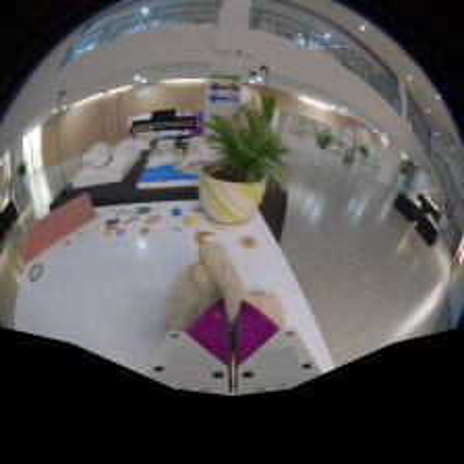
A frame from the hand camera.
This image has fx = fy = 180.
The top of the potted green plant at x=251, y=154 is 32.2 cm above the table.
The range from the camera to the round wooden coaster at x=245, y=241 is 47.0 cm.
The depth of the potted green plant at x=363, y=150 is 435.0 cm.
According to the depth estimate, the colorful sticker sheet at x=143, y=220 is 49.0 cm from the camera.
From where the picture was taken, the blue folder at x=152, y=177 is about 71.9 cm away.
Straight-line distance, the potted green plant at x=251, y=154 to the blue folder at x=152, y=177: 53.7 cm.
